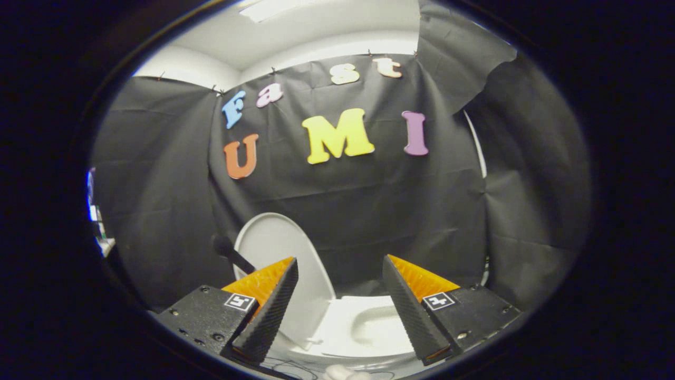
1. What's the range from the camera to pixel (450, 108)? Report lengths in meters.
about 0.81m
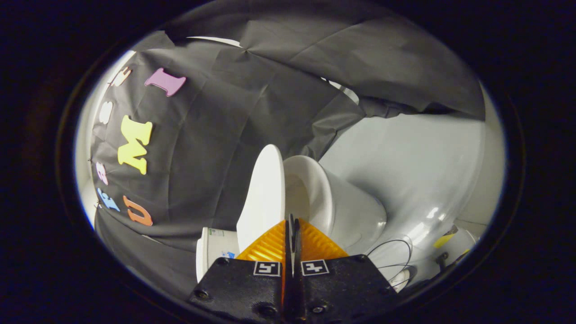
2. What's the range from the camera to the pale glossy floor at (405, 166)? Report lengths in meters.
about 0.46m
